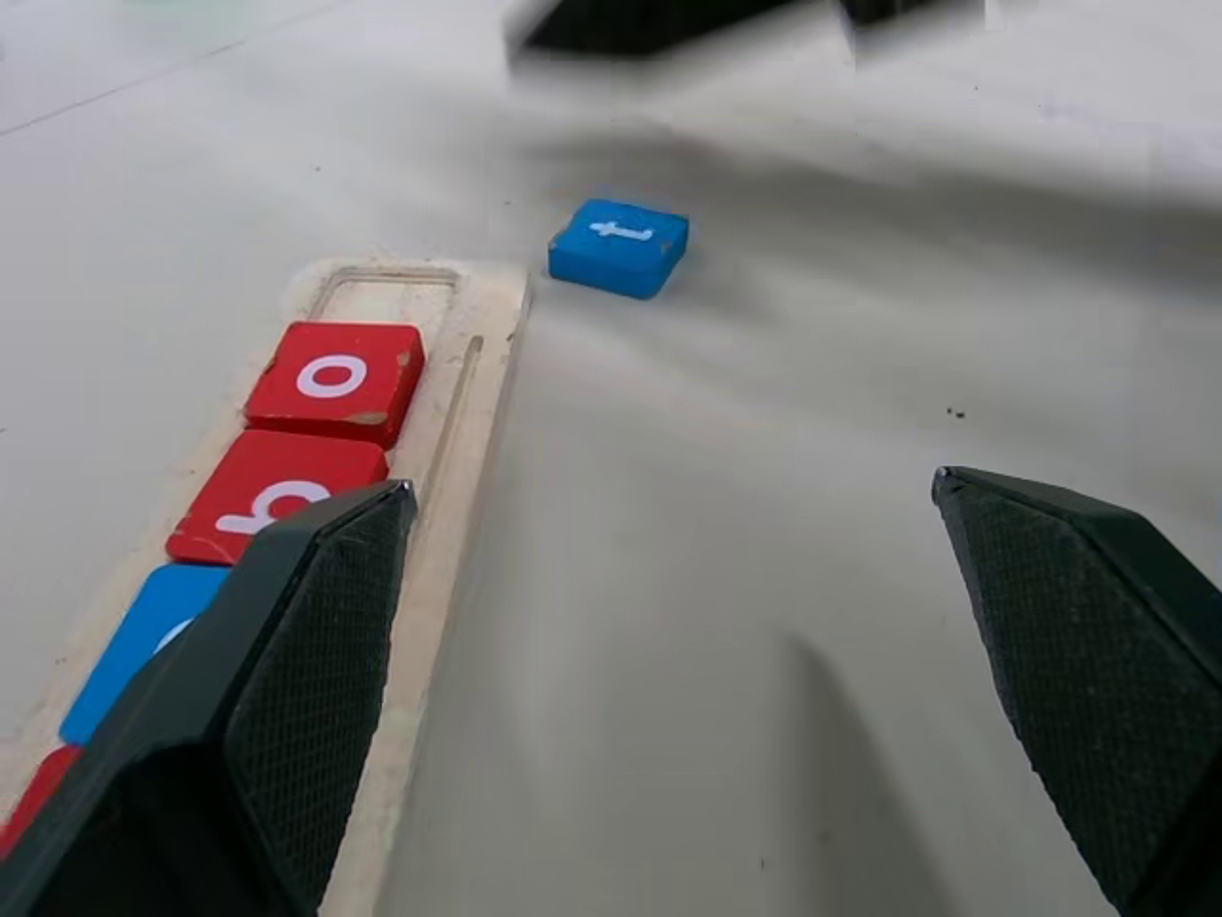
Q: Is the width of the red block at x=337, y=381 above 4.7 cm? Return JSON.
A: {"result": false}
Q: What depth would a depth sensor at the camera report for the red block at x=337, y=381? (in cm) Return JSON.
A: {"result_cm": 16.2}
